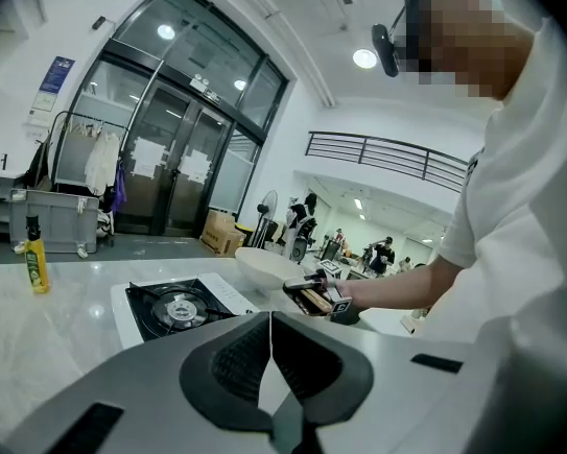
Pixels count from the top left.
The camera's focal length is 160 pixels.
(1) Q: distance between the stove near [182, 310] and the point at [241, 296]? Use metres.
Solution: 0.18
(2) Which is closer to the camera if you compare the stove near [182, 310] and the point at [241, 296]?
Solution: stove near [182, 310]
(3) How far off is the point at [331, 197] from whoever took this picture? Use metres.
Solution: 5.57
(4) Not the pixel distance, the real one: how far is the point at [161, 245] from the point at [242, 132]? Use metres.
Solution: 2.78
(5) Which is more close to camera, the point at [161, 245] or the point at [363, 284]?
Solution: point at [363, 284]
(6) What's the depth to the point at [317, 166]? Use metres.
Solution: 4.12
(7) How far does the camera sit from the point at [198, 218]? Use metres.
Solution: 2.85
(8) Say the depth of the point at [242, 132]. Use metres.
Solution: 3.09
